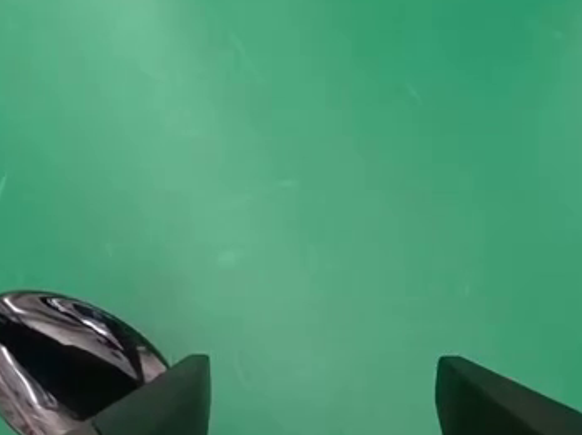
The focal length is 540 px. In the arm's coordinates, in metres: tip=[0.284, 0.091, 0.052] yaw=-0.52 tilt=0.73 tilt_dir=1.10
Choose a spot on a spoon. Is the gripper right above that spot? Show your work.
Spoon: at (62, 359)
Going straight down, the gripper lands at: (317, 411)
Gap right in the image ≈ -0.069 m
Gap up in the image ≈ 0.010 m
Image right, in the arm's axes = (cos(yaw), sin(yaw)) = (cos(-0.52), sin(-0.52)) = (0.868, -0.497)
Image up, in the arm's axes = (-sin(yaw), cos(yaw)) = (0.497, 0.868)
Move = gap right * image right + gap up * image up = -0.069 * (0.868, -0.497) + 0.010 * (0.497, 0.868) = (-0.055, 0.043) m
Goal = tip + move = (0.284, 0.091) + (-0.055, 0.043) = (0.229, 0.134) m
Distance to move = sqrt((-0.055)^2 + 0.043^2) = 0.070 m
Lined up (within 0.02 m)? 0.070 >= 0.02, so no
